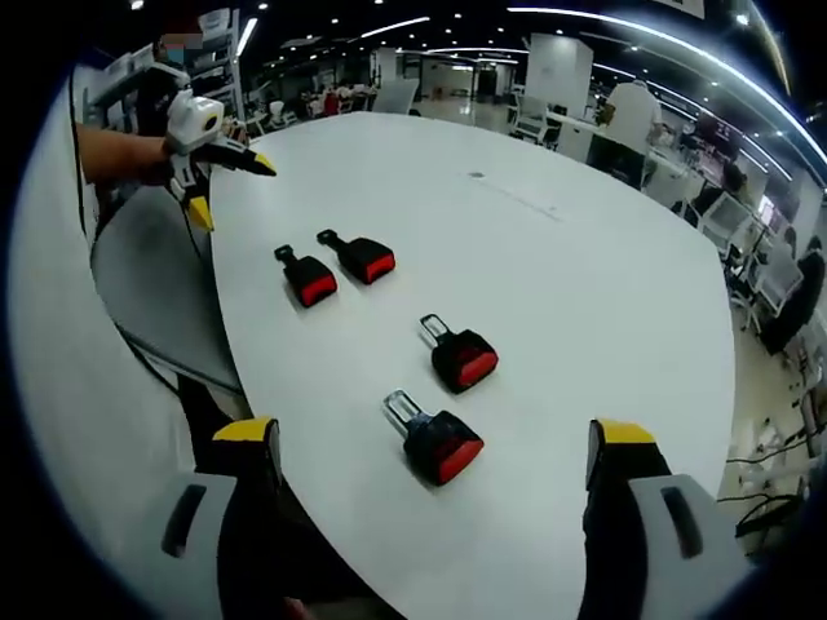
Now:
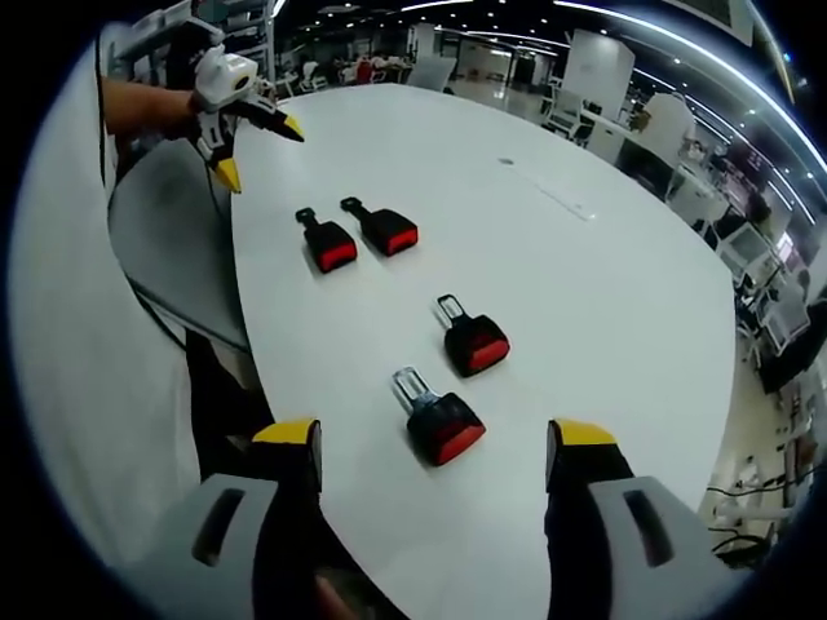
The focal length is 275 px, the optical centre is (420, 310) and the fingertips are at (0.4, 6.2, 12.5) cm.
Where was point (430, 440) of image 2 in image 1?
[428, 460]
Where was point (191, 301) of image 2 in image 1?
[180, 346]
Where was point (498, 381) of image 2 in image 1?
[490, 394]
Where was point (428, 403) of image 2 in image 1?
[422, 424]
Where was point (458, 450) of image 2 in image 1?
[458, 467]
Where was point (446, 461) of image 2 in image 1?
[448, 480]
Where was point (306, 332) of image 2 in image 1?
[295, 367]
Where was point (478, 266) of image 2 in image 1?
[458, 283]
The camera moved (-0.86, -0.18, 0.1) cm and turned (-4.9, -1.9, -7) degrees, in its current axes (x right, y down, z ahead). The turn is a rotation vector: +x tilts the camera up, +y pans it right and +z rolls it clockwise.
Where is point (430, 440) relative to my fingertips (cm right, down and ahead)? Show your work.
Match in image 1: (428, 460)
Lens distortion: too large to triangulate
Depth by eye: about 18.9 cm
Right of the camera: about 0.7 cm
Down from the camera: about 9.7 cm
From the fingertips = (right, down, depth) - fingertips = (0.7, 9.7, 18.9) - (0.4, 6.2, 12.5) = (0.3, 3.5, 6.4) cm
Would closing now pinch that exact spot? no
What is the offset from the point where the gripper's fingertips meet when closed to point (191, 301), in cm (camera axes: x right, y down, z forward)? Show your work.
Match in image 1: (180, 346)
Lens distortion: too large to triangulate
Depth by eye: about 21.1 cm
Right of the camera: about -23.7 cm
Down from the camera: about -0.9 cm
From the fingertips = (right, down, depth) - fingertips = (-23.7, -0.9, 21.1) - (0.4, 6.2, 12.5) = (-24.1, -7.1, 8.6) cm
Would closing now pinch that exact spot? no
